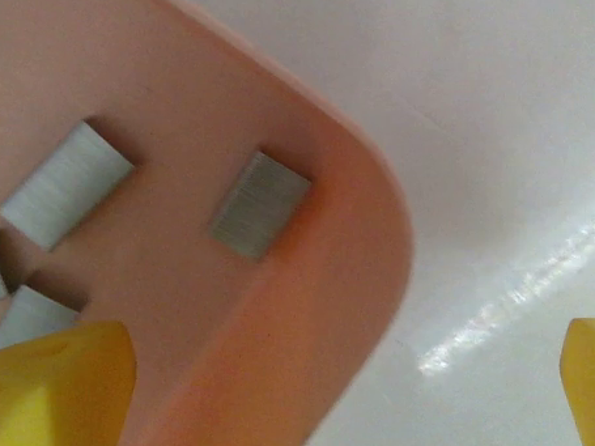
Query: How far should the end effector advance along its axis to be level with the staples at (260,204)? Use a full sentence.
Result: Counting only the direction the gripper points, the staples at (260,204) is ahead of the jaw tips by 1.8 centimetres.
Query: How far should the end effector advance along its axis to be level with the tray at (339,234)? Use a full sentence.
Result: Counting only the direction the gripper points, the tray at (339,234) is ahead of the jaw tips by 2.0 centimetres.
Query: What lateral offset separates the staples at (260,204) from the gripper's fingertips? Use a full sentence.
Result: I need to move sideways to line up with the staples at (260,204), and the move is 1.7 centimetres to the left.
